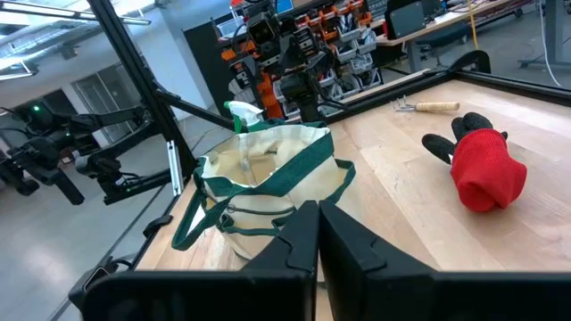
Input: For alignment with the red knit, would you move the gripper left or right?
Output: Right.
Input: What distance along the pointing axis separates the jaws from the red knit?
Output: About 6.4 inches.
